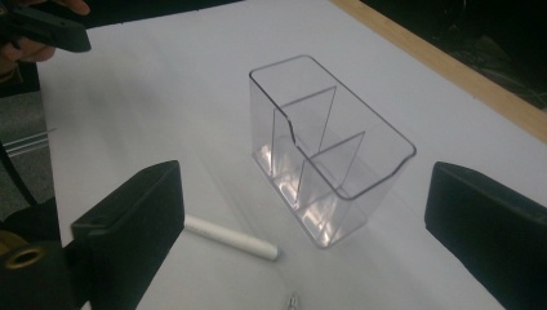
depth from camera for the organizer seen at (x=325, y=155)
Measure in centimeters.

21.0 cm.

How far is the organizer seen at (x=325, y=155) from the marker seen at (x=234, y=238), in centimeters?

10.3 cm.

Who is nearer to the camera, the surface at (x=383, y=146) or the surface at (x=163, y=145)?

The surface at (x=383, y=146).

